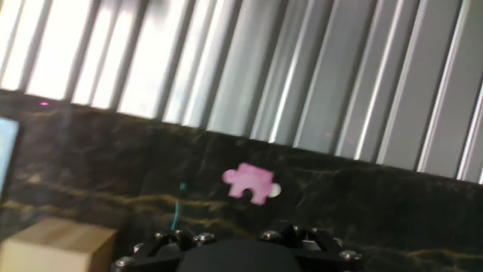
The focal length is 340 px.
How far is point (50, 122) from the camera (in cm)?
29.9
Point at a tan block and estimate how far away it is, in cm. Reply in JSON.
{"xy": [61, 245], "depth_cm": 24.7}
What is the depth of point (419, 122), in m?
0.318
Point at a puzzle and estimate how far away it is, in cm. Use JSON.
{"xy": [252, 178], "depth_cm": 30.8}
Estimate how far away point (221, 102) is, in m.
0.309
